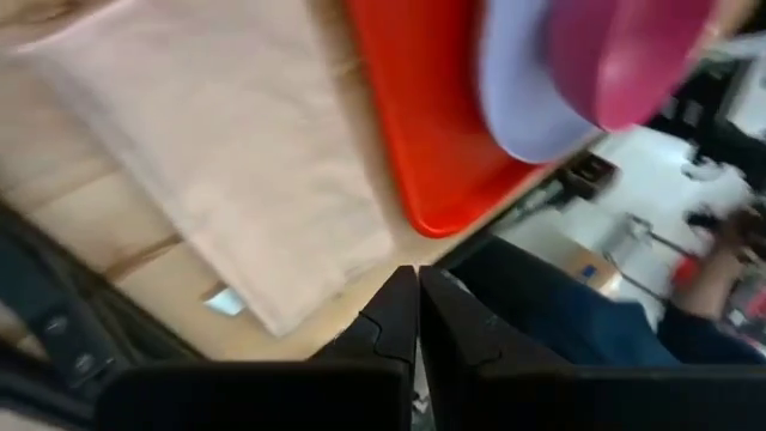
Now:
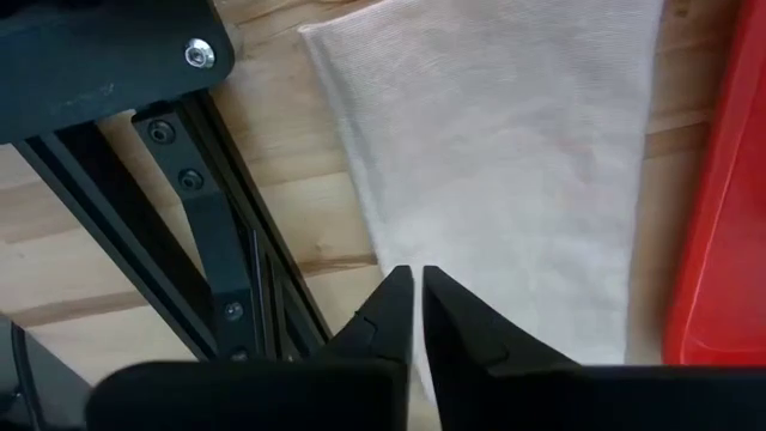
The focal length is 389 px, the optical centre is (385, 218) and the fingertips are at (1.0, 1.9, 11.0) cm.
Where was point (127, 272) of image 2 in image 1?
out of view
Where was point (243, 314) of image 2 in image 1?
[67, 327]
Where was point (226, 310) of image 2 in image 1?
[47, 328]
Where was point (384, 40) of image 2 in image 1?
[109, 46]
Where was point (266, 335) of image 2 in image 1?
[108, 343]
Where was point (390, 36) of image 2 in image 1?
[112, 42]
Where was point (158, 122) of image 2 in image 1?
out of view
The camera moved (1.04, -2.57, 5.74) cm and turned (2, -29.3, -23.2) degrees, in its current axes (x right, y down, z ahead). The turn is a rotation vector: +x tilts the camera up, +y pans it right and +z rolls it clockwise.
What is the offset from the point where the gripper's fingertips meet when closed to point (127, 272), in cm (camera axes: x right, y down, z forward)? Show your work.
Same point in image 1: out of view, so can't triangulate
Depth ≈ 18.1 cm
Right of the camera ≈ -12.2 cm
Down from the camera ≈ 2.5 cm
From the fingertips = (right, down, depth) − fingertips = (-12.2, 2.5, 18.1) − (1.0, 1.9, 11.0) = (-13.2, 0.6, 7.1) cm
Between the fingers? no
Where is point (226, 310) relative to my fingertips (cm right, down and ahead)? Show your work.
Same point in image 1: (47, 328)
Lens distortion: small
Without the rotation = (47, 328) rotated by (-2, 29.3, 23.2) degrees = (287, 240)
Disparity in y = 240 − 310 = -70 px
Pixels from centre = 240 − 218 = 22 px
Depth = (focal length × move down − pixels from centre × move ahead) ÷ disparity = (389 × (-2.57) − 22 × 5.74) ÷ (-70) = (-999.73 − 126.28) ÷ (-70) = -1126.01 ÷ (-70) = 16.1 cm
Right of the camera = (x − centre x) × depth ÷ focal length = (226 − 385) × 16.1 ÷ 389 = -6.6 cm
Down from the camera = (y − centre y) × depth ÷ focal length = (310 − 218) × 16.1 ÷ 389 = 3.8 cm
From the fingertips = (right, down, depth) − fingertips = (-6.6, 3.8, 16.1) − (1.0, 1.9, 11.0) = (-7.6, 1.9, 5.1) cm
Between the fingers? no
